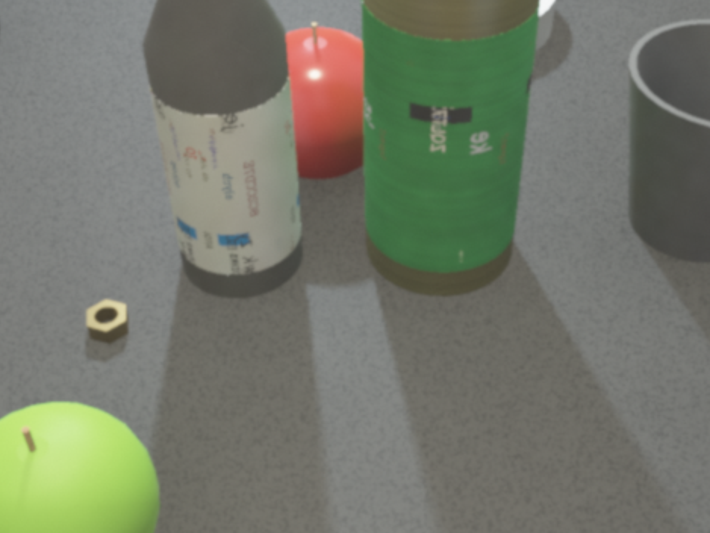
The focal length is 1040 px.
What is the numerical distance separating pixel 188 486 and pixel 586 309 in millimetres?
184

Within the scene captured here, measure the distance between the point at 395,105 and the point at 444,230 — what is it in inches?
2.45

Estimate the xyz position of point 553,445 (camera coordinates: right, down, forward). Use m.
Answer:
(0.076, 0.069, 0.401)

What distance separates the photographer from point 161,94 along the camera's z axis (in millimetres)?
396

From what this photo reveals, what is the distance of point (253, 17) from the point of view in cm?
38.2

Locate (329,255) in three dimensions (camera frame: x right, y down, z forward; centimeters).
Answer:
(-1.2, -0.5, 48.0)

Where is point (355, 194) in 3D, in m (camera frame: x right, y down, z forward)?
(0.000, -0.035, 0.511)

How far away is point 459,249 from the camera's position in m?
0.44

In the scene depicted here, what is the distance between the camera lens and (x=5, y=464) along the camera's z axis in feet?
1.07

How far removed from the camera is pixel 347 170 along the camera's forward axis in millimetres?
499

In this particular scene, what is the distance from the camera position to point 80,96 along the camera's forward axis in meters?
0.57

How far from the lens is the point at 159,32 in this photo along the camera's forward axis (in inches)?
15.10

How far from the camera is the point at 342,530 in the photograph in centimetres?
37.7

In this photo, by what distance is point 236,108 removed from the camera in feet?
1.29
